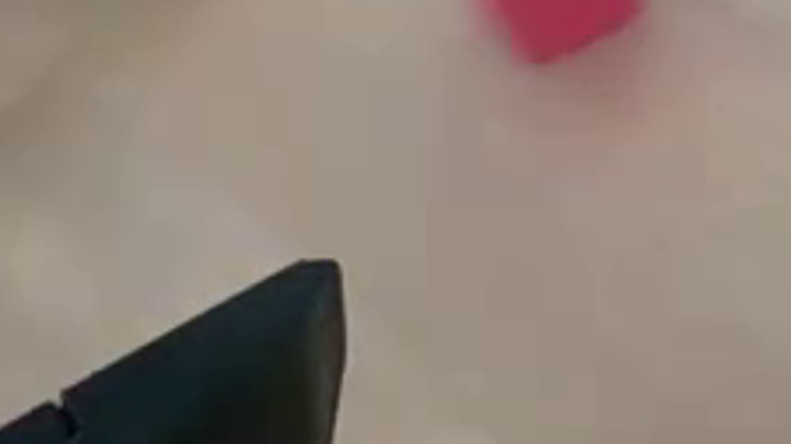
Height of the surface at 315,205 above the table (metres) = 0.000
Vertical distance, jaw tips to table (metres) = 0.089
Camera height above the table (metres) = 0.190
